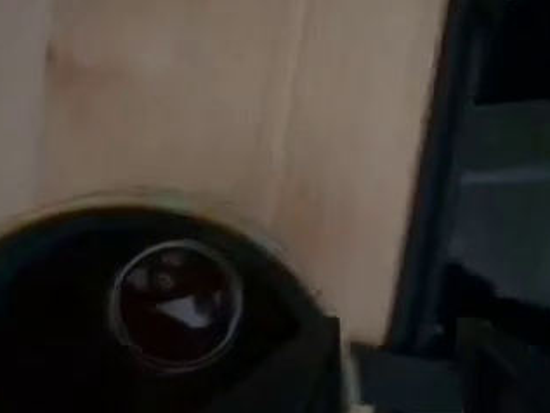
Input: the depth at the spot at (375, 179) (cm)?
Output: 24 cm.
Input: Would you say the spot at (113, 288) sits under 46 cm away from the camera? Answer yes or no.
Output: Yes.
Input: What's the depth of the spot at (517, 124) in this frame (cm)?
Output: 24 cm.
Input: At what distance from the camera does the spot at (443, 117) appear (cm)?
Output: 24 cm.
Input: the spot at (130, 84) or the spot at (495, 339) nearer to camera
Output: The spot at (495, 339).
